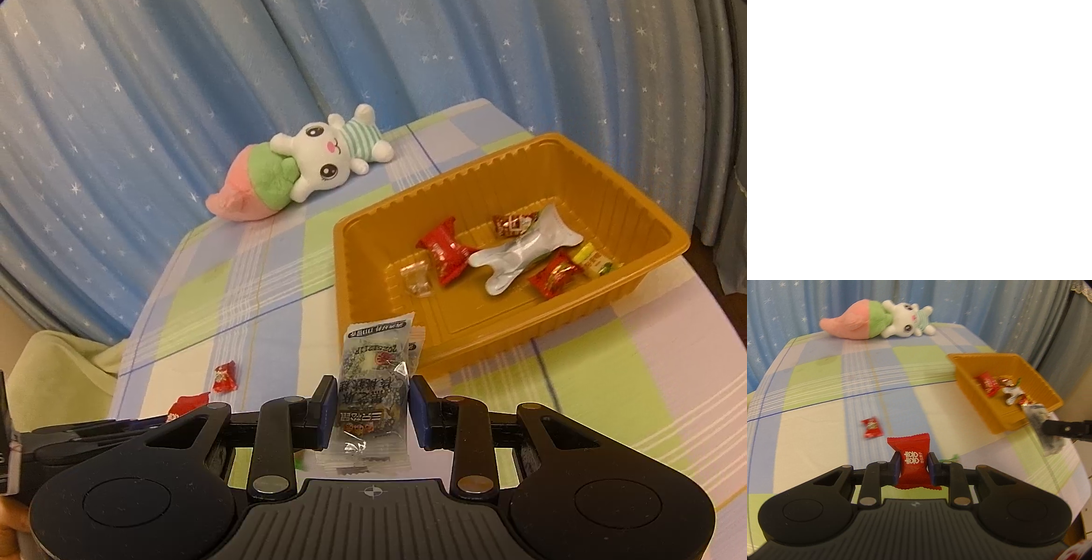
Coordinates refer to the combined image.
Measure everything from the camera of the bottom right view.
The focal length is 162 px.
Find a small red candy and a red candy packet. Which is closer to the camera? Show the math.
Small red candy: at (872, 428), depth ≈ 25.5 cm
Red candy packet: at (913, 461), depth ≈ 13.1 cm
Comparison: 13.1 < 25.5
Closer to the camera: red candy packet
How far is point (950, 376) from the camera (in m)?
0.385
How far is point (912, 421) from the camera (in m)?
0.288
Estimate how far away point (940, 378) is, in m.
0.376
